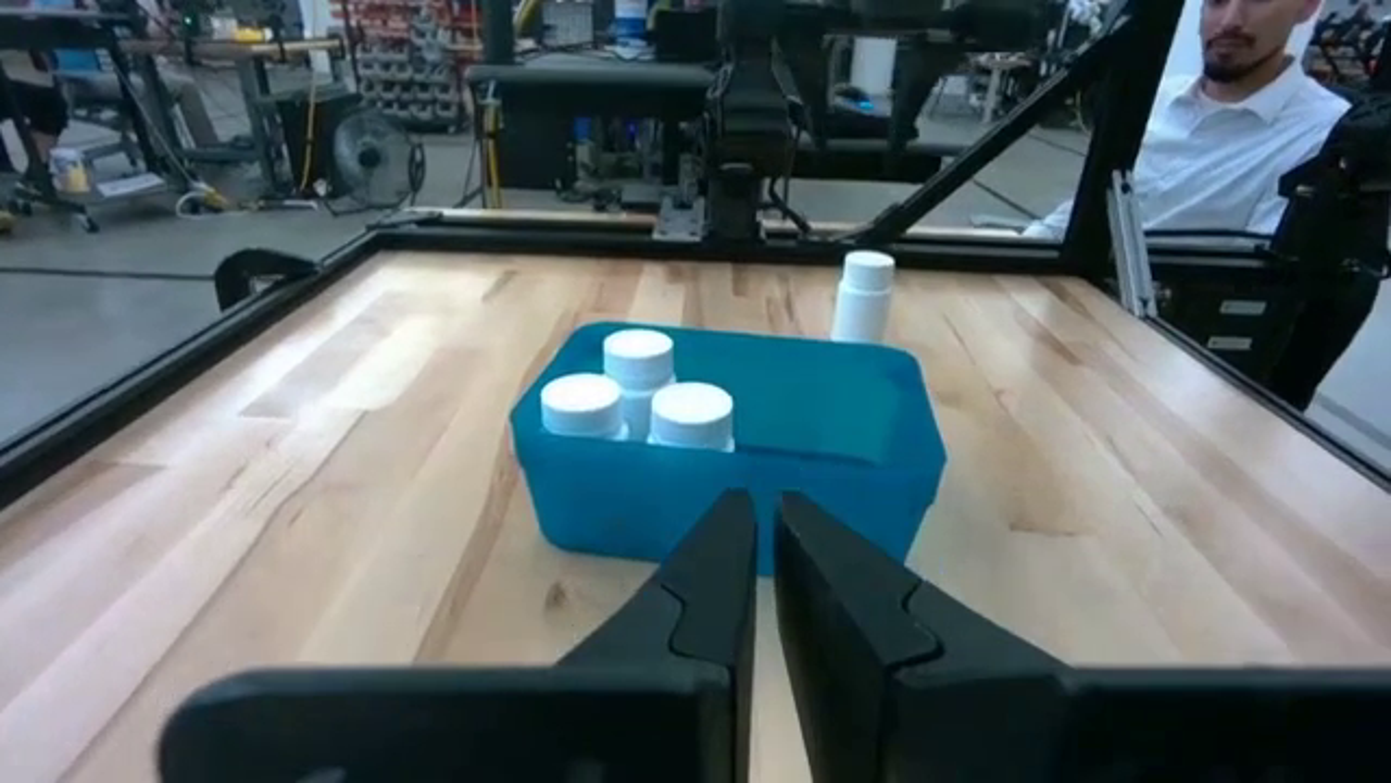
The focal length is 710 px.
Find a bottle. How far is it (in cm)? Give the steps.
Pixel: (866, 275)
Endpoints: (836, 293), (890, 301)
Apparent span = √((890 - 836)² + (301 - 293)²) = 55 px
Actual span ≈ 4.0 cm
Depth = focal length · actual span / apparent span = 710 · 4.0 / 55 = 51.6 cm
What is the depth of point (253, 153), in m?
3.443
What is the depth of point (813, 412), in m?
0.418
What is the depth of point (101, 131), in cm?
343.4
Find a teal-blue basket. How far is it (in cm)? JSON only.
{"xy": [837, 436], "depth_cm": 42.3}
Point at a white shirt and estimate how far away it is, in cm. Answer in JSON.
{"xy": [1220, 148], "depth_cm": 108.5}
